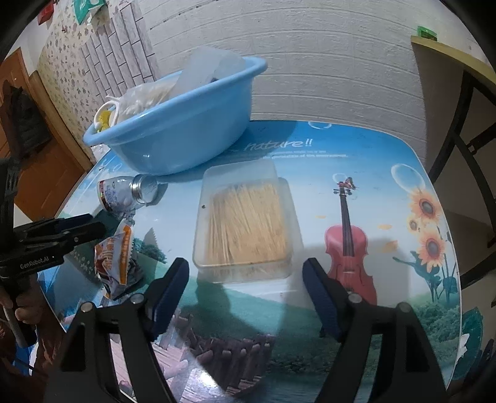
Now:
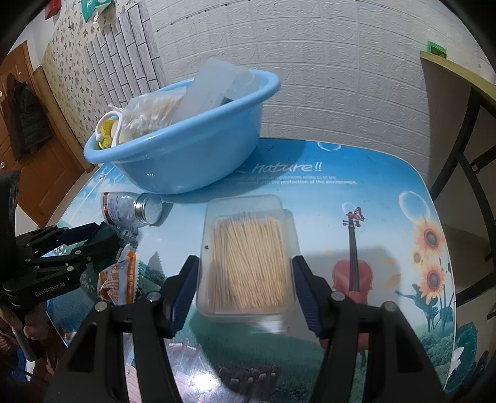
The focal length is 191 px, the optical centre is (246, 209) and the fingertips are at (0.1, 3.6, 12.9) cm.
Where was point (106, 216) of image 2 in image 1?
[104, 203]
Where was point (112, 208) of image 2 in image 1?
[109, 194]
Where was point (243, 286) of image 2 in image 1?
[242, 246]
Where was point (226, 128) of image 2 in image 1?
[216, 106]
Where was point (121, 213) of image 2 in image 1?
[118, 197]
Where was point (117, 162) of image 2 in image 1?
[115, 144]
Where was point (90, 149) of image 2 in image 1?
[89, 135]
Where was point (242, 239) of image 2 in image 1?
[239, 204]
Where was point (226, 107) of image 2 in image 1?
[215, 84]
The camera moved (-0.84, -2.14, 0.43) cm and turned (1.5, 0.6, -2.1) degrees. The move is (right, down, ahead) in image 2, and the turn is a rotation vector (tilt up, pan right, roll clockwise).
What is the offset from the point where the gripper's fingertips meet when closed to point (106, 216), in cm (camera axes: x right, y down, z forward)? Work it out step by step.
Match in image 1: (104, 203)
Lens distortion: too large to triangulate
Estimated depth ≈ 17.3 cm
Right of the camera ≈ -15.8 cm
Down from the camera ≈ 0.8 cm
From the fingertips = (right, down, depth) - fingertips = (-15.8, 0.8, 17.3) - (0.1, 3.6, 12.9) = (-15.9, -2.8, 4.4) cm
Between the fingers? no
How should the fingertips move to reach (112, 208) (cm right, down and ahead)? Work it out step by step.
Match in image 1: (109, 194)
Lens distortion: too large to triangulate
Estimated depth ≈ 16.9 cm
Right of the camera ≈ -14.5 cm
Down from the camera ≈ -0.1 cm
From the fingertips = (right, down, depth) - fingertips = (-14.5, -0.1, 16.9) - (0.1, 3.6, 12.9) = (-14.6, -3.7, 4.0) cm
Between the fingers? no
